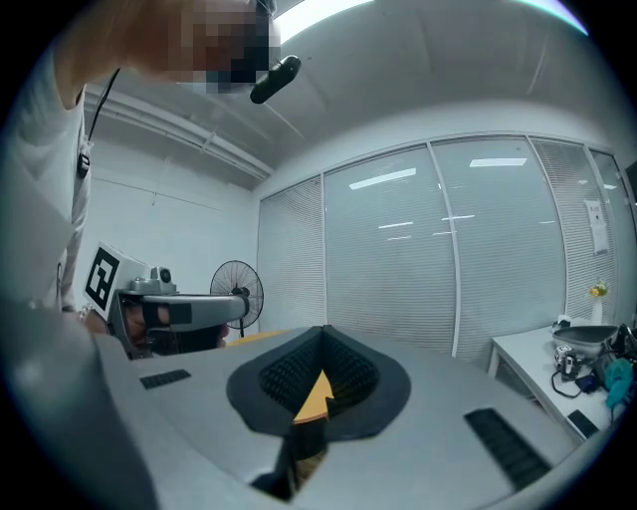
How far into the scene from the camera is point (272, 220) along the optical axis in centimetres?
185.9

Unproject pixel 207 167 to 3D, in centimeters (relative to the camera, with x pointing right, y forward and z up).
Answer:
(-153.5, 159.3, 116.6)

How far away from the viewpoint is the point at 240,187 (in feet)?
6.66

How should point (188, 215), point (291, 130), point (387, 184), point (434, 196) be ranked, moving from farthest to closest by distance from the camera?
point (291, 130)
point (188, 215)
point (387, 184)
point (434, 196)

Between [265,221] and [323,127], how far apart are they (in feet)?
4.70

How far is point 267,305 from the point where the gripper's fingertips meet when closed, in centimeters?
188.9

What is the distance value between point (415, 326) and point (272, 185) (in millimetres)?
2254

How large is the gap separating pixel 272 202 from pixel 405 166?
159.2 centimetres

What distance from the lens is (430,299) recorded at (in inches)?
36.51

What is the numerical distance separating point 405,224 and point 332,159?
1.01 meters

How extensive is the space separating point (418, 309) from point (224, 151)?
97.30 inches

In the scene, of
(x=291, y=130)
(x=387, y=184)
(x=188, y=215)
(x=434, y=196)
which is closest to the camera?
(x=434, y=196)

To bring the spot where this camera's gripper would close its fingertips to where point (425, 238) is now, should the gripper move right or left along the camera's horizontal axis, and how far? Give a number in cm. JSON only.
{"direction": "right", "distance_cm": 77.6}

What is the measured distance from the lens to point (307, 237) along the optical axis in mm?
1533

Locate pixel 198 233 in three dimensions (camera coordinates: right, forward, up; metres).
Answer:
(-1.454, 1.497, 0.242)

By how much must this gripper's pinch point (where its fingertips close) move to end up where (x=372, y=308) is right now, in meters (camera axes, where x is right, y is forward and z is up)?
(0.424, 1.037, -0.385)

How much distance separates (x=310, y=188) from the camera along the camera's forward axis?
1572mm

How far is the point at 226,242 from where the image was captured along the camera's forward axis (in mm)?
1795

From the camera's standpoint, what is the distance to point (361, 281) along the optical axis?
1211mm

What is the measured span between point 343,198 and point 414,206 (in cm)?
62.1

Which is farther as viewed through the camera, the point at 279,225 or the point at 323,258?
the point at 279,225

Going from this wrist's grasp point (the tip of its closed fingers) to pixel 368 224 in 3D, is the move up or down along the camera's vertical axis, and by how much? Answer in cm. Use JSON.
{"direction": "up", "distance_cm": 29.8}

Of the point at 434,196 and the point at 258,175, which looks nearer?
the point at 434,196

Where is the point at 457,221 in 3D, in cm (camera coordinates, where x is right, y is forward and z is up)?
(97.9, 85.4, 23.2)

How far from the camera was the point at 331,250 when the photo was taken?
4.513 feet

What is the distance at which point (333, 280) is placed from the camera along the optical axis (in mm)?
1341
